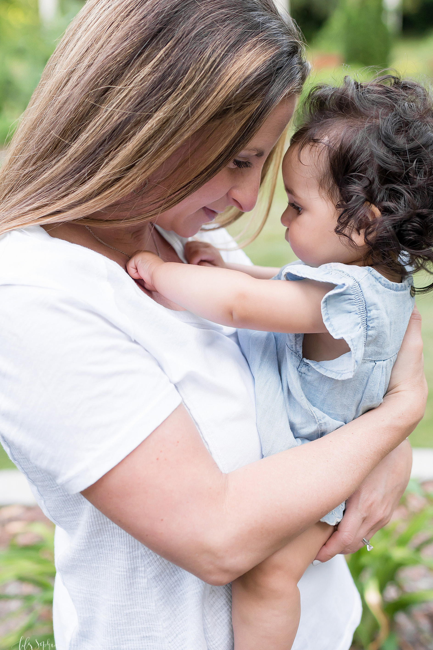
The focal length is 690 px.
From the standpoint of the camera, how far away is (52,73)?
3.94ft

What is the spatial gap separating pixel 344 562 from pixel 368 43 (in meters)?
12.1

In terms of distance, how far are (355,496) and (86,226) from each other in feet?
2.34

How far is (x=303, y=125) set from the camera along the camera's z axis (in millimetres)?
1474

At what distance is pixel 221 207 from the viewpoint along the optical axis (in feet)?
4.55

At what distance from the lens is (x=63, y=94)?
1141mm

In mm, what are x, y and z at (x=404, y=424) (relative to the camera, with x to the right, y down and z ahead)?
(353, 187, 1295)

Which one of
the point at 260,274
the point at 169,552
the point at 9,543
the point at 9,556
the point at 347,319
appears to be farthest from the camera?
the point at 9,543

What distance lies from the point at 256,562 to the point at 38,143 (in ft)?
2.53

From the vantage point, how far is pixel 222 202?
137 cm

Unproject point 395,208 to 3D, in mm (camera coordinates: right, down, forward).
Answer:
(336, -217, 1293)

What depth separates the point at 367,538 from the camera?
4.41 ft

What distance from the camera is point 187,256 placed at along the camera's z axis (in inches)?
61.4

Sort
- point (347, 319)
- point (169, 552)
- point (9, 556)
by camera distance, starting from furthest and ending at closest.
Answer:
point (9, 556) → point (347, 319) → point (169, 552)

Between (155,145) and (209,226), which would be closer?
(155,145)

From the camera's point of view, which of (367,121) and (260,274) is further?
(260,274)

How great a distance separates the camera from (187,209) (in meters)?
1.34

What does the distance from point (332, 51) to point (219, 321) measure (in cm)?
1683

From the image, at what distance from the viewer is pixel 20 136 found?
1.23 metres

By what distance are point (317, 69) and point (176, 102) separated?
2116mm

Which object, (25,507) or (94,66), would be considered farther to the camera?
(25,507)

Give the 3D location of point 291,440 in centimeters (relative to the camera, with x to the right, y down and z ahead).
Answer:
(14, 21, 127)

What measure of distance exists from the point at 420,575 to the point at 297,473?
2.03m
